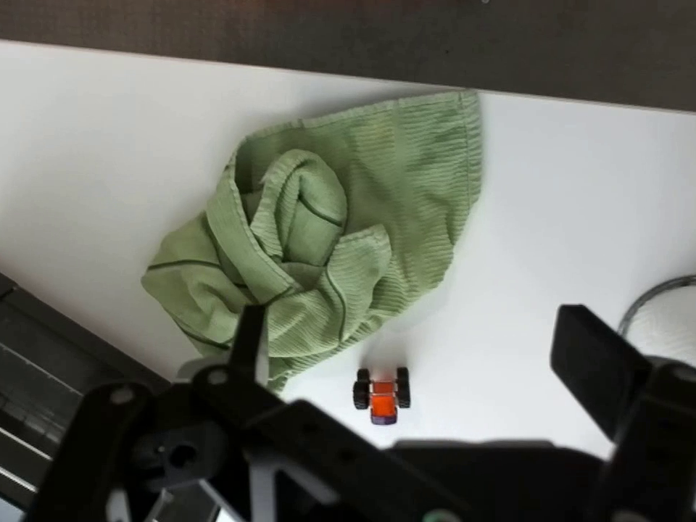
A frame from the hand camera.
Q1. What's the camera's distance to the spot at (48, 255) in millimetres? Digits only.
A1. 537

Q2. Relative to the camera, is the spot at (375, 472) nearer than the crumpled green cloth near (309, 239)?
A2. yes

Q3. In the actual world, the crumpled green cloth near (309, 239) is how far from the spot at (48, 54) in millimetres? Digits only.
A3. 293

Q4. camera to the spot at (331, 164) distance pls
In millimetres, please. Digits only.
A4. 476

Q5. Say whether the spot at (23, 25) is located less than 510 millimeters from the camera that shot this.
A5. no

